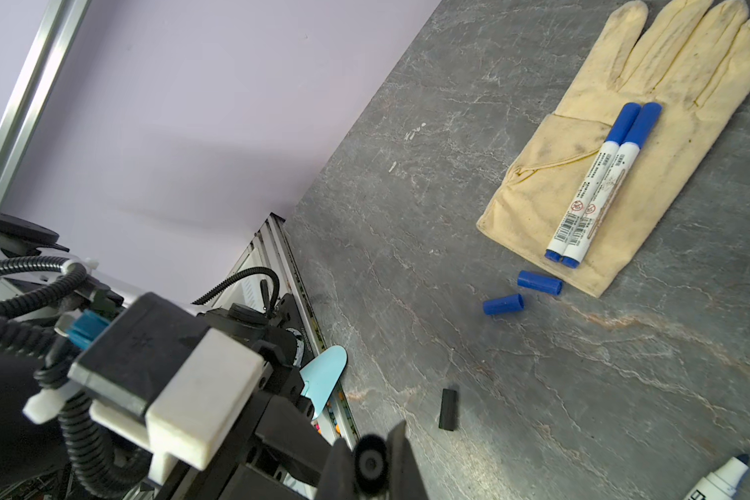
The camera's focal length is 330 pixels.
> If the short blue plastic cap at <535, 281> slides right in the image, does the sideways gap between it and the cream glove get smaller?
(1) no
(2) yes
2
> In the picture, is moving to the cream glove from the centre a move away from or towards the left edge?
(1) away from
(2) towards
1
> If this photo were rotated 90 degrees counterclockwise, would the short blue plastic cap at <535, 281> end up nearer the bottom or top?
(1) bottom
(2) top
2
